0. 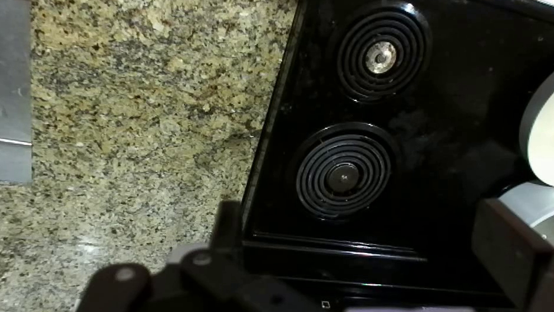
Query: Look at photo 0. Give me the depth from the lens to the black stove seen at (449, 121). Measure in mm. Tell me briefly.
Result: Close to 799 mm.
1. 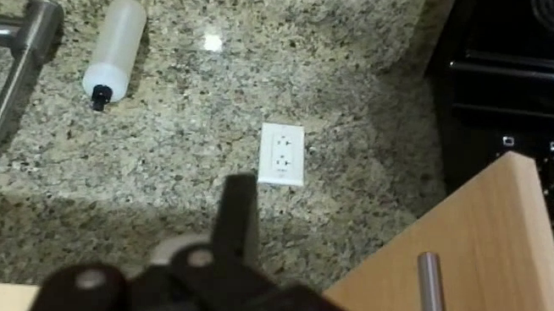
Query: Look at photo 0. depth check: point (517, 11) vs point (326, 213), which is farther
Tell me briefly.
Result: Point (326, 213) is the more distant one.
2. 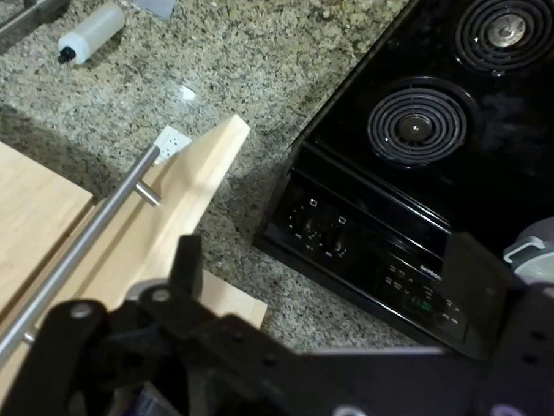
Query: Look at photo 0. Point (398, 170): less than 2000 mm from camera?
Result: yes
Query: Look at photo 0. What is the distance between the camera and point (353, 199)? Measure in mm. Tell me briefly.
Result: The depth is 853 mm.
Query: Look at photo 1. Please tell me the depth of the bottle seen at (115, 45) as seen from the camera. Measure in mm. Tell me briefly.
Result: That's 976 mm.
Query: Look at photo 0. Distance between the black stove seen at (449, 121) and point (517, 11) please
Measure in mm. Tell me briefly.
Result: About 207 mm, straight-line.
